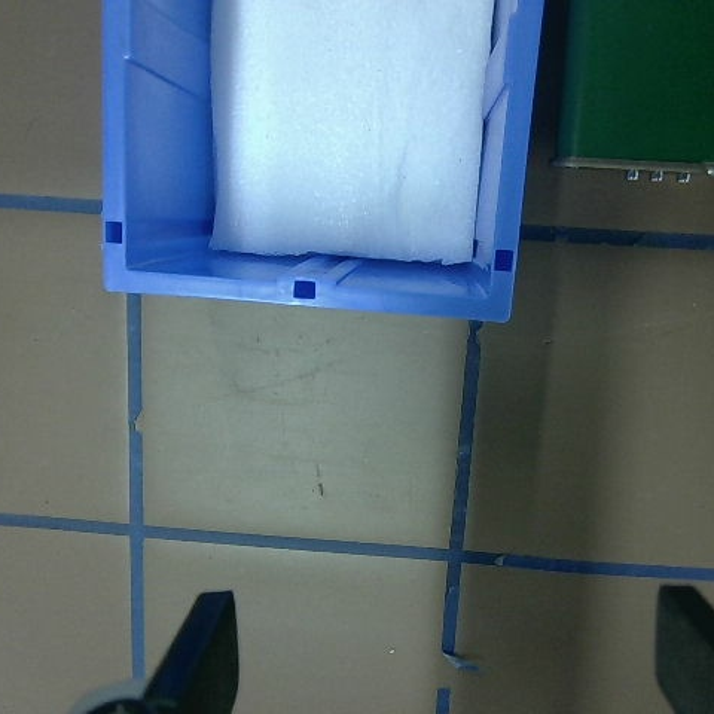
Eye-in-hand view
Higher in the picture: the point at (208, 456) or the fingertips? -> The point at (208, 456).
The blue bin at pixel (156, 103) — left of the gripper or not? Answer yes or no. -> Yes.
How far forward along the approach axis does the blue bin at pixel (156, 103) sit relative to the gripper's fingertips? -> About 21.5 centimetres.
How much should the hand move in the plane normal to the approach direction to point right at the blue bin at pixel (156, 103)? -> 13.3 centimetres to the left, 16.6 centimetres up.
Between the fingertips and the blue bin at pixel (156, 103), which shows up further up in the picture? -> The blue bin at pixel (156, 103).
